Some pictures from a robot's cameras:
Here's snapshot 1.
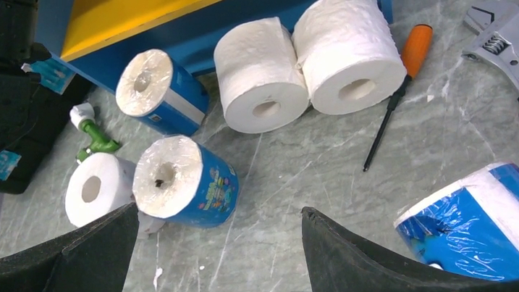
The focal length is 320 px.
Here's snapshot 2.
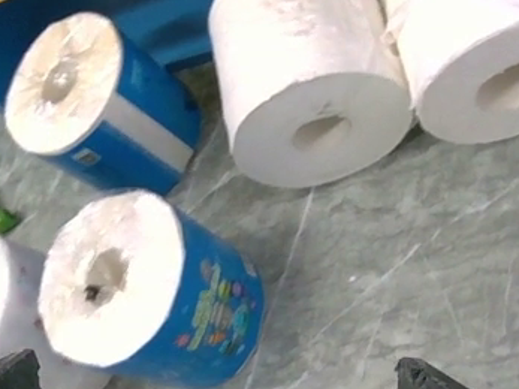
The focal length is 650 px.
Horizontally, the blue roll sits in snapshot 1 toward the left.
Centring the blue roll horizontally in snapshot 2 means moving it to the right.
